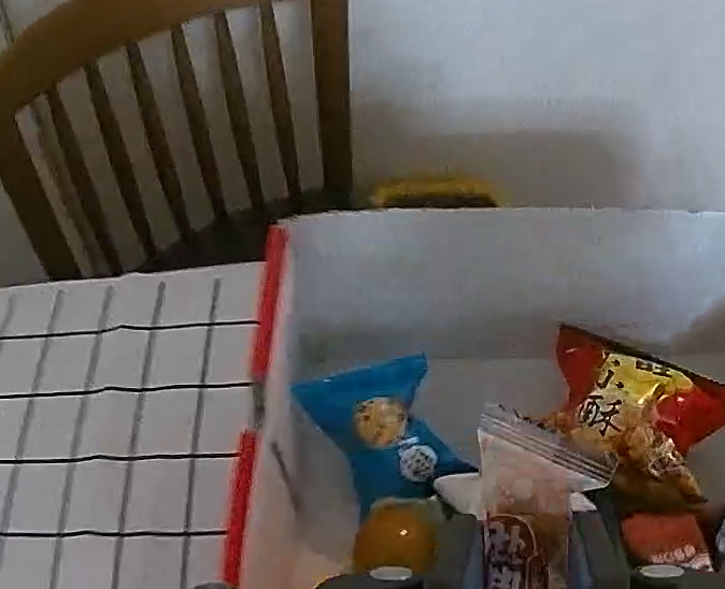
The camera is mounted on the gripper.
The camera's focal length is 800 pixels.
Can you tell me which is farther away, the spot at (432, 239) or the spot at (367, 30)? spot at (367, 30)
From the camera's point of view, is the spot at (494, 178) more than 100 inches away? No.
Depth to the spot at (570, 69), please. I need it in inches. Round it. 46
Estimate how far from the lens the spot at (125, 445) is. I need it in inches. Round it. 18
From this vantage point, how far off is the spot at (448, 432), in inches? Round it. 17
What distance is the spot at (139, 225) from the camera at, in inches? Round it. 39
Roughly how far is the spot at (432, 239) from the spot at (125, 445) in the actual scene, in inches? Round it. 8
